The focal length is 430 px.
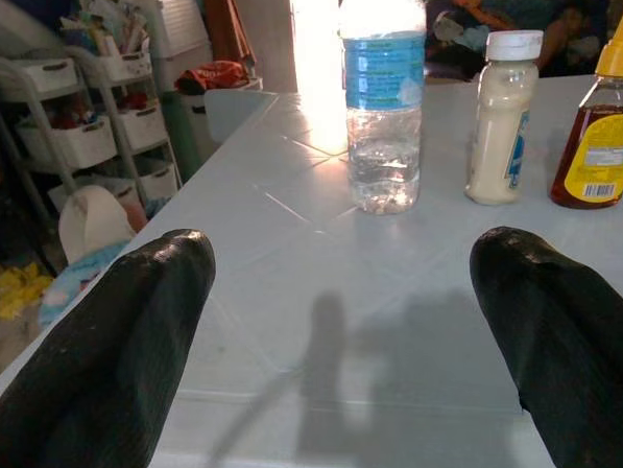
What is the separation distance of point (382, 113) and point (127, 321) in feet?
0.954

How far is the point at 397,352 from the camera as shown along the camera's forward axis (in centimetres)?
23.6

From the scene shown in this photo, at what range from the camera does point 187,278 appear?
0.286ft

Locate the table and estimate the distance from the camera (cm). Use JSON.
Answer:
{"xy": [293, 178], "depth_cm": 46.8}

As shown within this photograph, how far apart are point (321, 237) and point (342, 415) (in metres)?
0.169

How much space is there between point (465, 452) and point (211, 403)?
0.403ft

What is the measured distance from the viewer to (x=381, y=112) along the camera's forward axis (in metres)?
0.322

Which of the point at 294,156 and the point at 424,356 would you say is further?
the point at 294,156

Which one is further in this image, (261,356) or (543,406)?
(261,356)

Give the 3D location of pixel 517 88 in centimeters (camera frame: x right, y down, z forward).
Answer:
(15.7, -11.1, 31.9)

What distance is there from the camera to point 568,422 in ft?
0.219

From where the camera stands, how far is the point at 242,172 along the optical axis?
496mm

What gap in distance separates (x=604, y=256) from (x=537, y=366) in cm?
27.9

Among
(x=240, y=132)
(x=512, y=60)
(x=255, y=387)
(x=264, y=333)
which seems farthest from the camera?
(x=240, y=132)

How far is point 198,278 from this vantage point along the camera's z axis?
93mm

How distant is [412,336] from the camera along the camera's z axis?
24.5 centimetres

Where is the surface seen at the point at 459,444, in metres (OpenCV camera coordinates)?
(0.065, 0.093, 0.186)

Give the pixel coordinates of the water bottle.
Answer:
(384, 94)

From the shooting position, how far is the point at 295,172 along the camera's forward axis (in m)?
0.479
